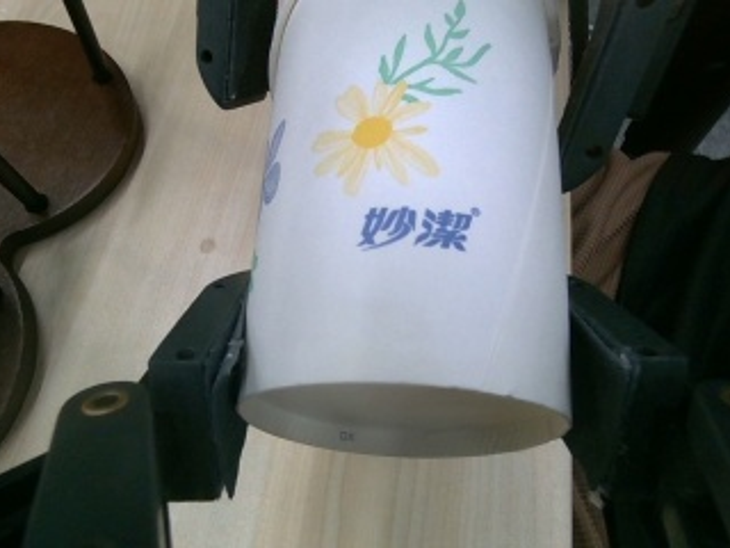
**Camera distance of the cup @ (400, 229)? Use inches.**
Roughly 2.4 inches

**I'd like the distance from the camera to the point at (46, 279). Use inches.**
Roughly 7.1 inches

**Is the point at (92, 42) nearer than 20 inches to the camera or not?**
Yes

**How far does the point at (589, 215) lie from the point of view of this shot? Use inches.**
Roughly 11.8 inches

**I want to know how far the point at (3, 380) is from the camera. Use inches.**
Roughly 6.2 inches

**Quick one: the point at (418, 300) or the point at (591, 250), which is farther out from the camera?**
The point at (591, 250)

**Not the pixel distance, the real one: how far is the cup @ (400, 229) from the point at (591, 250)? Use inches.**
Roughly 10.5 inches

**How far does the camera sit from the point at (163, 389)? Use inches.**
Roughly 2.6 inches

